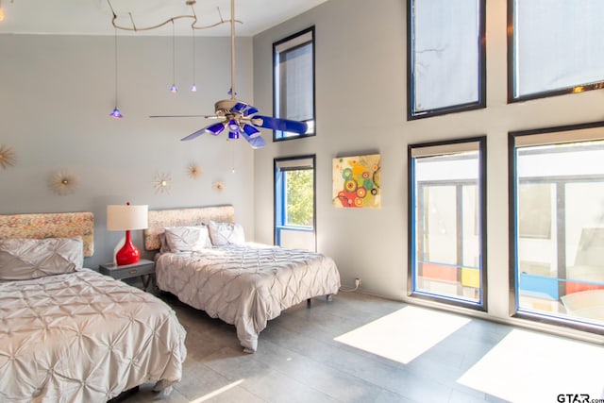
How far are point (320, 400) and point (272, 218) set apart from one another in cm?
366

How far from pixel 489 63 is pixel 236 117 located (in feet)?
9.09

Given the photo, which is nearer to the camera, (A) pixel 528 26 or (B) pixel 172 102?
(A) pixel 528 26

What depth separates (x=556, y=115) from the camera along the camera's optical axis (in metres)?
3.16

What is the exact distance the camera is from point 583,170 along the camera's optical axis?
3.20 m

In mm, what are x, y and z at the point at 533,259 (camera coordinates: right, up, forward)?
(2450, -609, 3434)

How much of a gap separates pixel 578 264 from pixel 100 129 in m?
5.68

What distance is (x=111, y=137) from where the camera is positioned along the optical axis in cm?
430

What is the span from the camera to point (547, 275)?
342 centimetres

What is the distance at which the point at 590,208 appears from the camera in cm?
319

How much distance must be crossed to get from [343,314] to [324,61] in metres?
3.62

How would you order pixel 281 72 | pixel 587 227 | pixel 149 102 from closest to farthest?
pixel 587 227 < pixel 149 102 < pixel 281 72

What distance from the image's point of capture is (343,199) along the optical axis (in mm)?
4699

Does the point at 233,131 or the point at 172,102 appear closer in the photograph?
the point at 233,131

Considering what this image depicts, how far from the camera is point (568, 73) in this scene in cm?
314

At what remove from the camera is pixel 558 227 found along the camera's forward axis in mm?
3348

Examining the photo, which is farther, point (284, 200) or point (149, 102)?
point (284, 200)

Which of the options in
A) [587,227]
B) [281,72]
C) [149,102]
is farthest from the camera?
[281,72]

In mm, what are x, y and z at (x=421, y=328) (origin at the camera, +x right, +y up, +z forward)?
(1235, -1318, 3359)

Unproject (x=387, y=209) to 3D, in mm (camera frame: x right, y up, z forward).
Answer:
(1130, -100, 4297)

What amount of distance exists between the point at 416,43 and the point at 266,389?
4.11m

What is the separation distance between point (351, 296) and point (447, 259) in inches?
52.2

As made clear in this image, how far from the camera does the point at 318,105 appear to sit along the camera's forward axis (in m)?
5.00
